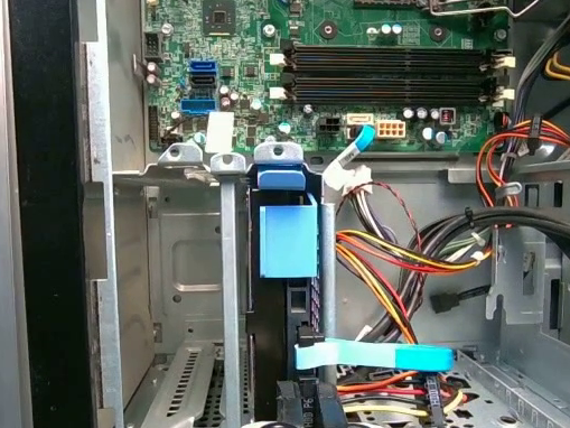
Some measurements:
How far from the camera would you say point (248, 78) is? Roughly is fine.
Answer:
30 cm
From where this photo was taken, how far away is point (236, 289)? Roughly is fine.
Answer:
16 cm
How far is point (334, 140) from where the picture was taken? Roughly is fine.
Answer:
30 cm
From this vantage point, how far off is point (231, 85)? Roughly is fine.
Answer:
30 cm
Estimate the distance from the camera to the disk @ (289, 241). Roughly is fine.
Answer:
16 cm
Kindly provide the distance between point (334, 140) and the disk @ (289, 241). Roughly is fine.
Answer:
16 cm
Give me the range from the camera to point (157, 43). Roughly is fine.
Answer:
29 cm
